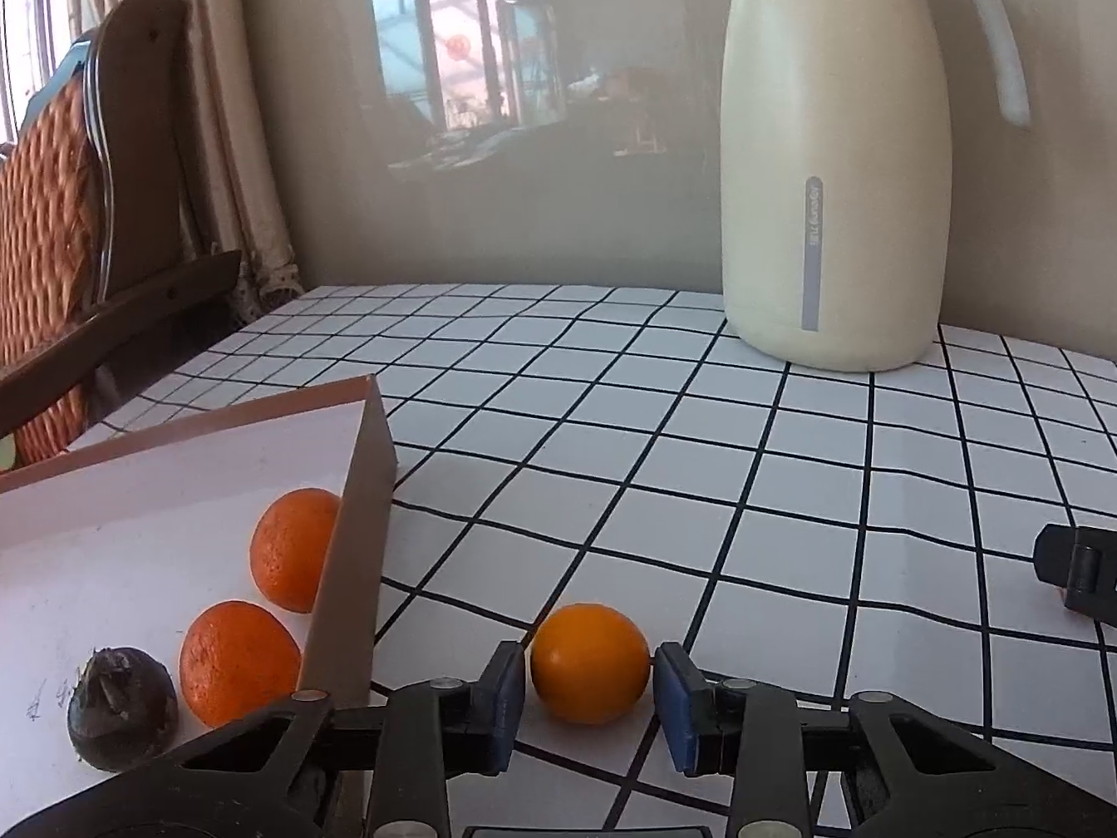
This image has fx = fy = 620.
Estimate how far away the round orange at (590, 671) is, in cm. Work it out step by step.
Physical size ≈ 2.9 cm
Edges: (590, 603), (590, 724)
Apparent size = 724 - 603 = 121 px
Distance from the camera = focal length × physical size / apparent size = 620 × 2.9 / 121 = 14.9 cm
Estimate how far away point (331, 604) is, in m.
0.16
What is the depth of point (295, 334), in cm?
45.4
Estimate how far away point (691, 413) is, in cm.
28.7
